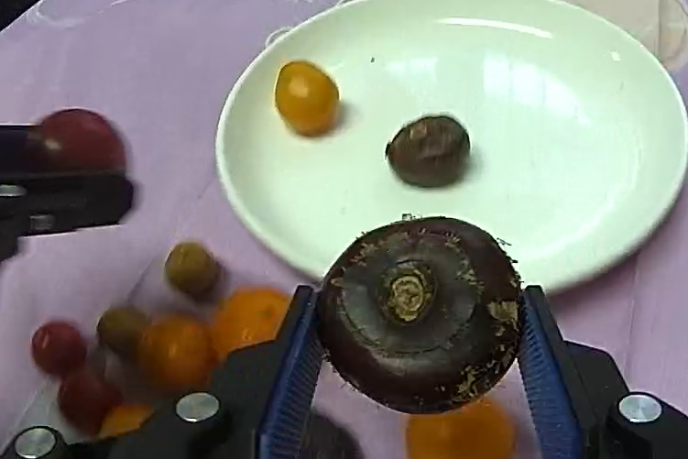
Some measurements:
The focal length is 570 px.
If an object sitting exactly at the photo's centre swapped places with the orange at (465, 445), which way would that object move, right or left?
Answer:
Right.
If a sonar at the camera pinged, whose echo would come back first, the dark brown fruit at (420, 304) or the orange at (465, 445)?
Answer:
The dark brown fruit.
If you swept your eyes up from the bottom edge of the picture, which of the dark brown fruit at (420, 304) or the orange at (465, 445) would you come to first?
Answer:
The orange.
